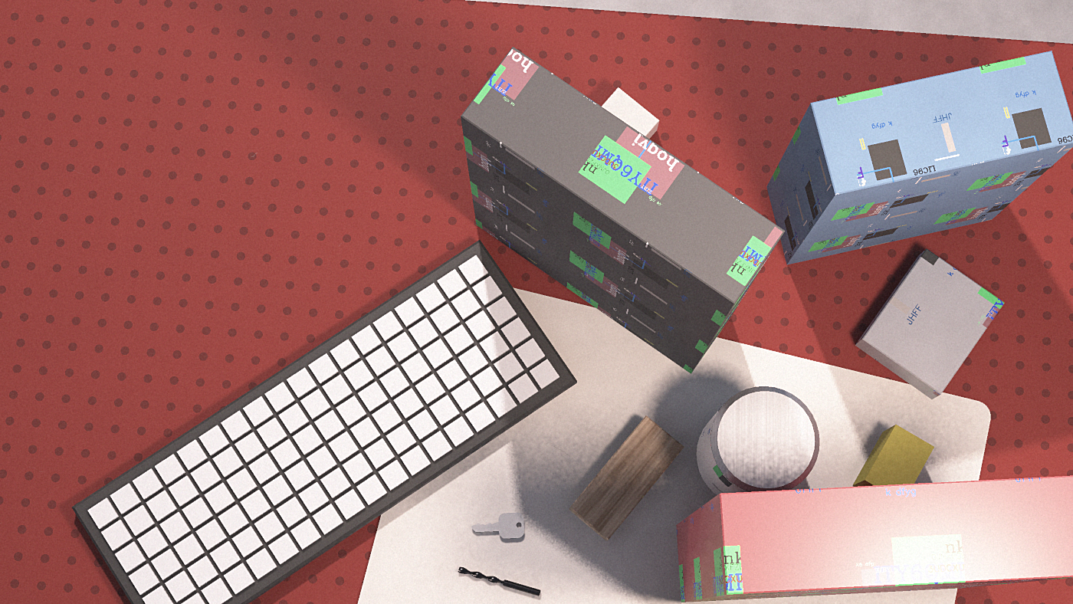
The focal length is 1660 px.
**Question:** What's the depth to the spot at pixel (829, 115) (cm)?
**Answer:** 106 centimetres

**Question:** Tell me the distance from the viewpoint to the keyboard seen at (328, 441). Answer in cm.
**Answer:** 122 centimetres

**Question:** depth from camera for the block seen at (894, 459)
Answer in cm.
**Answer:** 118 centimetres

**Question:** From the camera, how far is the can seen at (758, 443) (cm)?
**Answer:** 112 centimetres

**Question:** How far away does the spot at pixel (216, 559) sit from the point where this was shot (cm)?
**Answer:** 120 centimetres

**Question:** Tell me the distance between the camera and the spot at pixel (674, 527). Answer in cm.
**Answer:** 122 centimetres

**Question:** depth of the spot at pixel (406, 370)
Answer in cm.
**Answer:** 122 centimetres

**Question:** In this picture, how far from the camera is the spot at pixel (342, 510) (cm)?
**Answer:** 120 centimetres

